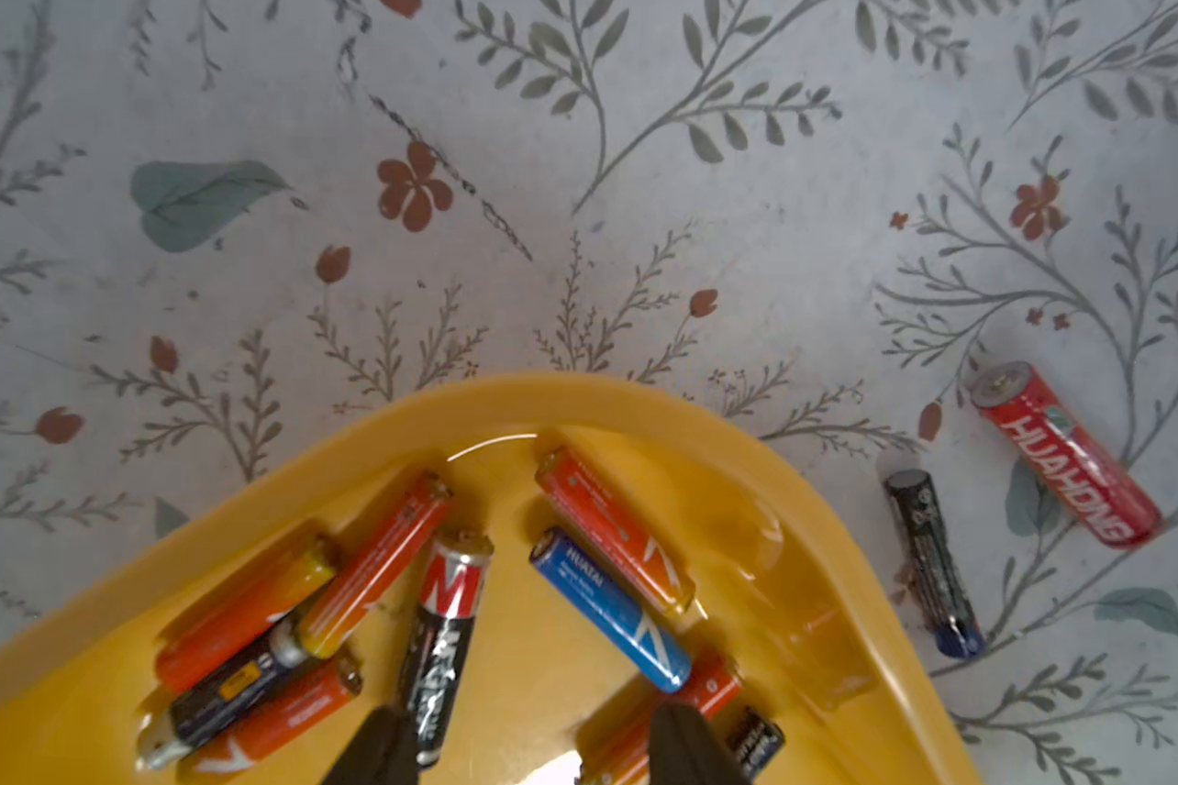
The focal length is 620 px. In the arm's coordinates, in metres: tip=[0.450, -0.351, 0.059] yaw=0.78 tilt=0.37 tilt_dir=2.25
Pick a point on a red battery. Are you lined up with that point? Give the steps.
Red battery: at (1066, 456)
Where the gripper would land: (543, 599)
Offset right in the image ~ 0.121 m
Offset up in the image ~ 0.030 m
Image right, in the arm's axes = (cos(yaw), sin(yaw)) = (cos(0.78), sin(0.78)) = (0.711, 0.703)
Image up, in the arm's axes = (-sin(yaw), cos(yaw)) = (-0.703, 0.711)
Move = offset right * image right + offset up * image up = 0.121 * (0.711, 0.703) + 0.030 * (-0.703, 0.711) = (0.065, 0.106) m
Target = tip + move = (0.450, -0.351) + (0.065, 0.106) = (0.515, -0.245) m
Length of the move = sqrt(0.065**2 + 0.106**2) = 0.124 m
Lined up (within 0.02 m)? 0.124 >= 0.02, so no
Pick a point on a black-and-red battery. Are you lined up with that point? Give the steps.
Black-and-red battery: at (445, 635)
Where the gripper would land: (543, 599)
Offset right in the image ~ -0.021 m
Offset up in the image ~ -0.004 m
Image right, in the arm's axes = (cos(yaw), sin(yaw)) = (cos(0.78), sin(0.78)) = (0.711, 0.703)
Image up, in the arm's axes = (-sin(yaw), cos(yaw)) = (-0.703, 0.711)
Move = offset right * image right + offset up * image up = -0.021 * (0.711, 0.703) + (-0.004) * (-0.703, 0.711) = (-0.012, -0.018) m
Target = tip + move = (0.450, -0.351) + (-0.012, -0.018) = (0.438, -0.369) m
Length of the move = sqrt((-0.012)**2 + (-0.018)**2) = 0.022 m
Lined up (within 0.02 m)? 0.022 >= 0.02, so no
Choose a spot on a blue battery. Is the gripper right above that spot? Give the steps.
Blue battery: at (607, 611)
Where the gripper would land: (543, 599)
Offset right in the image ~ 0.014 m
Offset up in the image ~ 0.000 m
Image right, in the arm's axes = (cos(yaw), sin(yaw)) = (cos(0.78), sin(0.78)) = (0.711, 0.703)
Image up, in the arm's axes = (-sin(yaw), cos(yaw)) = (-0.703, 0.711)
Move = offset right * image right + offset up * image up = 0.014 * (0.711, 0.703) + 0.000 * (-0.703, 0.711) = (0.010, 0.010) m
Target = tip + move = (0.450, -0.351) + (0.010, 0.010) = (0.460, -0.341) m
Length of the move = sqrt(0.010**2 + 0.010**2) = 0.014 m
Lined up (within 0.02 m)? 0.014 < 0.02, so yes
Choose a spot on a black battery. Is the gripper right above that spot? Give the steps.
Black battery: at (936, 563)
Where the gripper would land: (543, 599)
Offset right in the image ~ 0.093 m
Offset up in the image ~ 0.007 m
Image right, in the arm's axes = (cos(yaw), sin(yaw)) = (cos(0.78), sin(0.78)) = (0.711, 0.703)
Image up, in the arm's axes = (-sin(yaw), cos(yaw)) = (-0.703, 0.711)
Move = offset right * image right + offset up * image up = 0.093 * (0.711, 0.703) + 0.007 * (-0.703, 0.711) = (0.061, 0.070) m
Target = tip + move = (0.450, -0.351) + (0.061, 0.070) = (0.511, -0.281) m
Length of the move = sqrt(0.061**2 + 0.070**2) = 0.093 m
Lined up (within 0.02 m)? 0.093 >= 0.02, so no
